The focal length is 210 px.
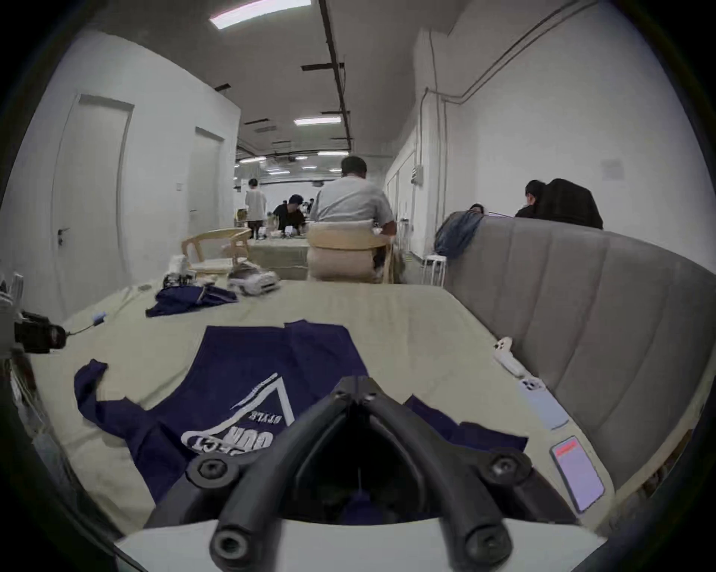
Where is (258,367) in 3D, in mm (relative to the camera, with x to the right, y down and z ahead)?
(-221, 179, 416)

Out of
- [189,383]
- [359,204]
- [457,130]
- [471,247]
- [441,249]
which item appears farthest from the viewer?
[457,130]

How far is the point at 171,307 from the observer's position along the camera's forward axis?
0.608 metres

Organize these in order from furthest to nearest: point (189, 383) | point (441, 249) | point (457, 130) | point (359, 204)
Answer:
point (457, 130)
point (359, 204)
point (441, 249)
point (189, 383)

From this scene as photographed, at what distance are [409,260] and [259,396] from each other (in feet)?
13.087

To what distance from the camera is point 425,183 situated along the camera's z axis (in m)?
3.421

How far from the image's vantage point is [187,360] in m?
0.399

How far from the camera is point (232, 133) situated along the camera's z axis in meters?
2.794

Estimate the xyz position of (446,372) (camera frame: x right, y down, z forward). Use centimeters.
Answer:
(20.6, 20.2, 44.4)

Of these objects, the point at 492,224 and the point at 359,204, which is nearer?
the point at 492,224

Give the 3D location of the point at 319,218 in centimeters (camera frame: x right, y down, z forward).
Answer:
(-24.7, -44.0, 131.4)

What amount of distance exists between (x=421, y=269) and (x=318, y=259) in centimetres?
259.7

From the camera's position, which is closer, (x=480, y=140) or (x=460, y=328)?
(x=460, y=328)

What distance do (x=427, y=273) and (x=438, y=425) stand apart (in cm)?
312.9

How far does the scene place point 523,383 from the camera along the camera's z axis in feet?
1.210

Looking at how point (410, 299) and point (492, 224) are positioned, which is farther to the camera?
point (410, 299)

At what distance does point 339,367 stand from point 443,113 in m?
4.329

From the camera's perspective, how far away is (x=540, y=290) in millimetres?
391

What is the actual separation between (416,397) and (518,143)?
2836 mm

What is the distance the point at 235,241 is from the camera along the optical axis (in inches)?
54.64

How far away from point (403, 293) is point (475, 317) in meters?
0.345

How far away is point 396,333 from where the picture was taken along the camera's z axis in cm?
61.4

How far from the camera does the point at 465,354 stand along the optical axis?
0.508 meters
